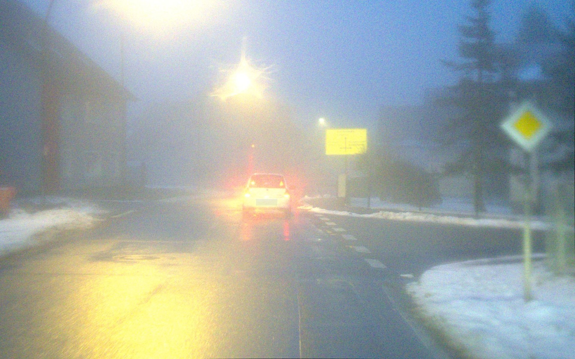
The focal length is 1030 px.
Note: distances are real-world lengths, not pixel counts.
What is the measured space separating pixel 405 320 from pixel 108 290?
13.1 ft

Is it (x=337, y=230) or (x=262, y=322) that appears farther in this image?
(x=337, y=230)

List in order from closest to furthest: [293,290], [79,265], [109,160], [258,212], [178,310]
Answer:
1. [178,310]
2. [293,290]
3. [79,265]
4. [258,212]
5. [109,160]

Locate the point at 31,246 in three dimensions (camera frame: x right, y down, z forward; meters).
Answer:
(-4.92, 1.35, 19.87)

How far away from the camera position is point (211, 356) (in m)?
8.30

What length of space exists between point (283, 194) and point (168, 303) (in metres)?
21.0

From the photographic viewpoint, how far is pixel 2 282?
44.1ft

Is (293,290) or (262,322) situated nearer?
(262,322)

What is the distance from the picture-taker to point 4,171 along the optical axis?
1126 inches

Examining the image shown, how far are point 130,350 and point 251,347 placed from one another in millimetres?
1004

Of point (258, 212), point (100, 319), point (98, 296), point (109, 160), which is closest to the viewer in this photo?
point (100, 319)

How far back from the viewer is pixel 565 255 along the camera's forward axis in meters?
12.9

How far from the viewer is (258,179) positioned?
107ft

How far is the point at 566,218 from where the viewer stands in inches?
500

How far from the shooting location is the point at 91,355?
27.2ft

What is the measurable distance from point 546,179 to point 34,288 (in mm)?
32833

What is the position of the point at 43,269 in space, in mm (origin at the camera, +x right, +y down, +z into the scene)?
(-3512, 1356, 14886)

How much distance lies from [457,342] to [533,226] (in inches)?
927

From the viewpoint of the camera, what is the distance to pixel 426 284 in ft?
45.8

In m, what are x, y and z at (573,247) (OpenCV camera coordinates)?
(3.57, 0.88, 12.69)

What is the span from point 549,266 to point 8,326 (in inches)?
350

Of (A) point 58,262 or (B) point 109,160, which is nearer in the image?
(A) point 58,262

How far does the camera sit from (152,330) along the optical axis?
379 inches
